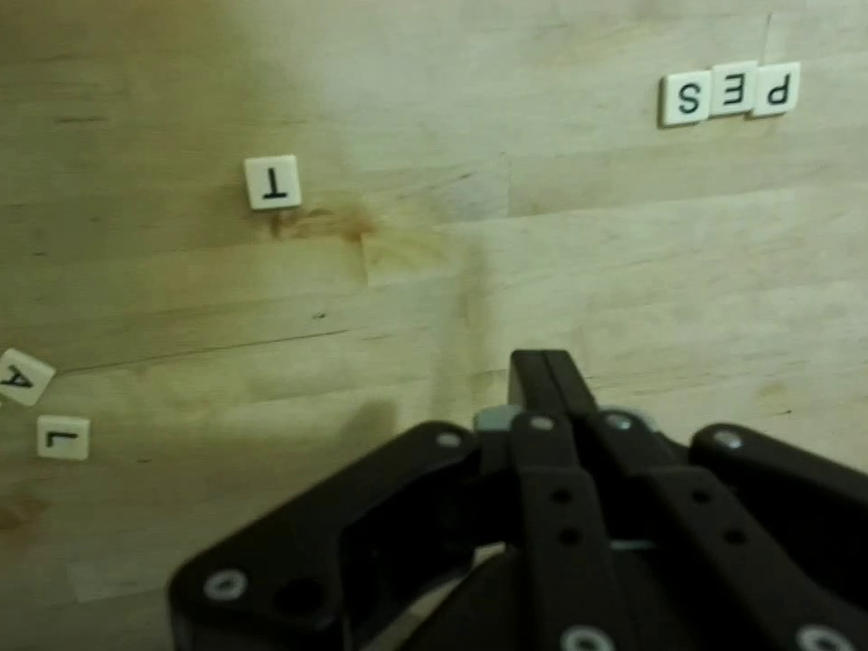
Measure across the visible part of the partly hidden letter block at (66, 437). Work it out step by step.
True span ≈ 2.0 cm
Edges: (37, 436), (88, 439)
Span in pixels = √((88 − 37)² + (439 − 436)²) = 51 px
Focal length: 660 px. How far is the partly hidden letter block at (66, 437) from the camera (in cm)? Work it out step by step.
Depth = focal length × true span / span in pixels = 660 × 2.0 / 51 = 25.9 cm
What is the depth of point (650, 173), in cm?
27.2
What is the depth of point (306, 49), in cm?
23.3
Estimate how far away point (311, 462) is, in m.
0.301
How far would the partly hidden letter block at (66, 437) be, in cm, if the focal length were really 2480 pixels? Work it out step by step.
Depth = focal length × true span / span in pixels = 2480 × 2.0 / 51 = 97.3 cm
